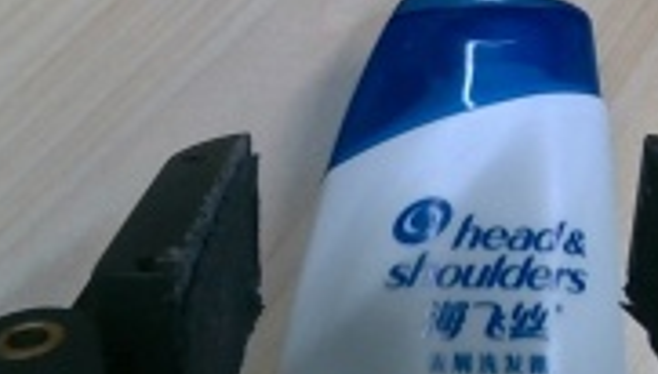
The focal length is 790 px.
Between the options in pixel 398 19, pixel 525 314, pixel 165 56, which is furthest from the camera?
pixel 165 56

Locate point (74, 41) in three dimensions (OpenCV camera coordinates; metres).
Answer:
(-0.056, -0.032, 0.176)

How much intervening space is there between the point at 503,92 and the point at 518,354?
0.05m

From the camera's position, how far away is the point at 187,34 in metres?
0.18

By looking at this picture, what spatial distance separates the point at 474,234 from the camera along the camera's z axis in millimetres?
129

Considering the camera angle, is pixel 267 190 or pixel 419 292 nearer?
pixel 419 292

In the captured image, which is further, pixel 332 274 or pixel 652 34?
pixel 652 34

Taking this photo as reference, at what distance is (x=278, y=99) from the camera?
0.572ft

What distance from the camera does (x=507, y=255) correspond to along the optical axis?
0.13 meters

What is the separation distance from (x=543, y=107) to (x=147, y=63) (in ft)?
0.29

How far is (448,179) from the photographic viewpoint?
0.435ft

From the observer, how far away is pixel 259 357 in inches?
6.24

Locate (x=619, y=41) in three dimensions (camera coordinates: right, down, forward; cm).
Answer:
(6.9, -3.5, 18.2)

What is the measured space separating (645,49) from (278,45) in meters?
0.09

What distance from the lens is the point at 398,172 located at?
0.14m

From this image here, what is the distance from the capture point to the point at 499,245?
12.8 cm

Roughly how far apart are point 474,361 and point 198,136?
80 millimetres

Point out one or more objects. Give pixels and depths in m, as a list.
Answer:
- shampoo bottle (463, 306): 0.124 m
